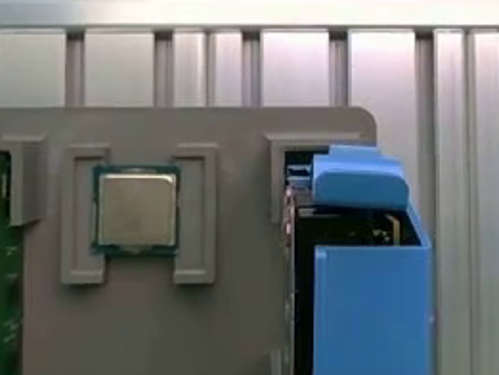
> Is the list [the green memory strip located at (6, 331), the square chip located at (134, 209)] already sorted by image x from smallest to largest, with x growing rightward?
yes
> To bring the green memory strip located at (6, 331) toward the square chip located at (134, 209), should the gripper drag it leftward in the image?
no
